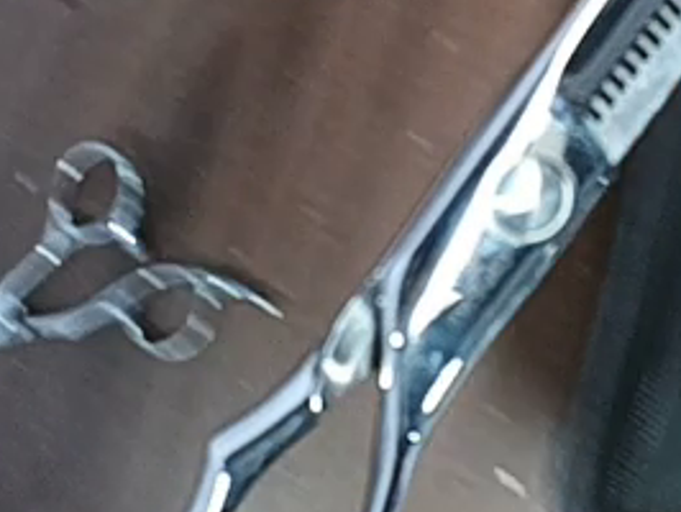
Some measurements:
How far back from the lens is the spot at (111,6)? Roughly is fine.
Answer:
Estimated at 0.24 m.
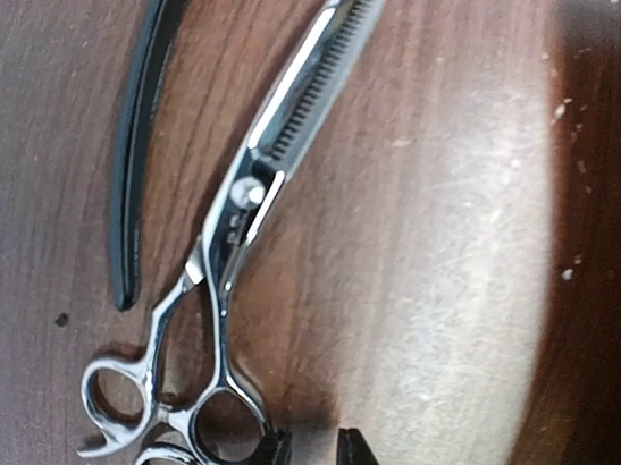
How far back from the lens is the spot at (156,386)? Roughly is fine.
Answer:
Estimated at 0.10 m.
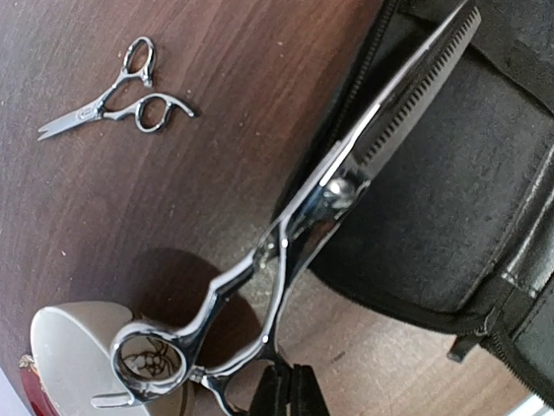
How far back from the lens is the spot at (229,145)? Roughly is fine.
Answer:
Estimated at 0.17 m.
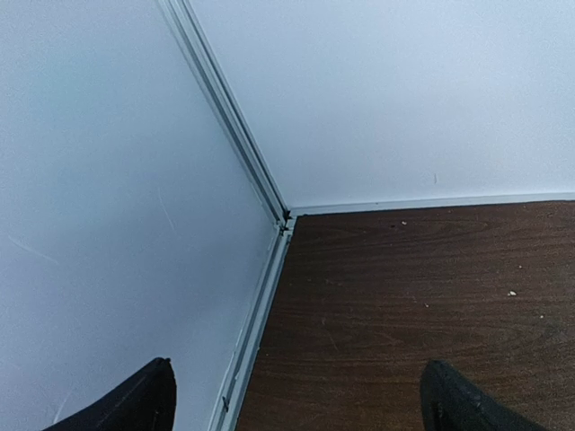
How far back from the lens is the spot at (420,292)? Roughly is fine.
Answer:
Estimated at 0.40 m.
